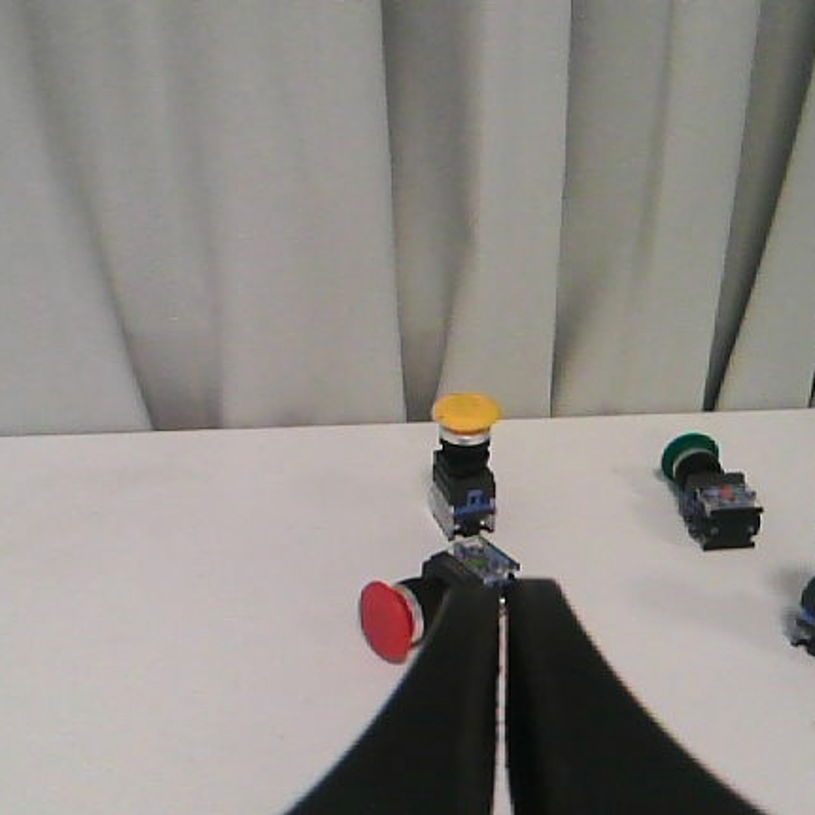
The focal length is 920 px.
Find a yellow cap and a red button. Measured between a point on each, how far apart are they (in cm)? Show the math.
Yellow cap: at (464, 415), depth ≈ 51.5 cm
Red button: at (384, 606), depth ≈ 43.7 cm
Offset in the image plane ≈ 9.5 cm
Depth offset = 51.5 - 43.7 = 7.8 cm
Straight-line distance = √(offset in the image plane² + depth offset²) = √(9.5² + 7.8²) = 12.3 cm
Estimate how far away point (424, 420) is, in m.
0.68
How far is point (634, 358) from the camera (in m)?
0.67
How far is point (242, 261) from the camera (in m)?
0.59
